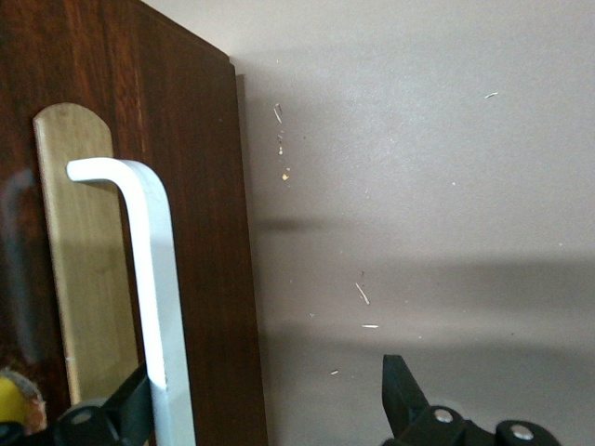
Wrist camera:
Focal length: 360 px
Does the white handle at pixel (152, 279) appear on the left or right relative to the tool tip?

Left

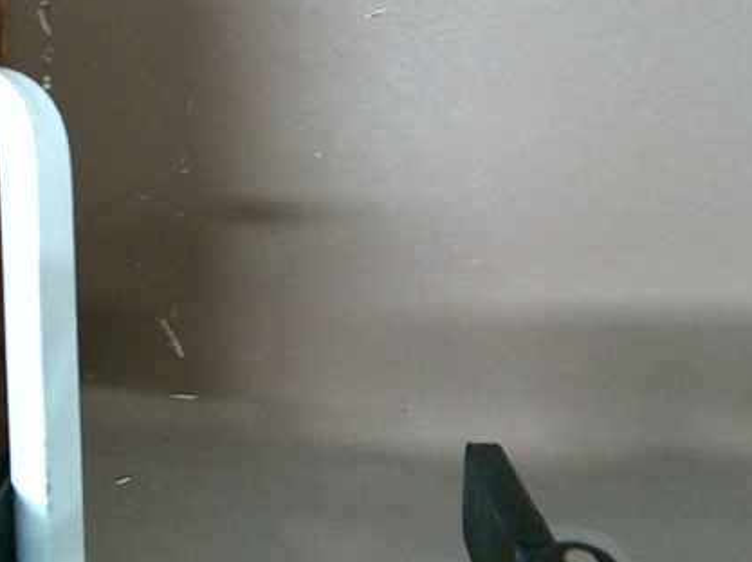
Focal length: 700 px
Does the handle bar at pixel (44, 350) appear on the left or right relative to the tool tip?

Left

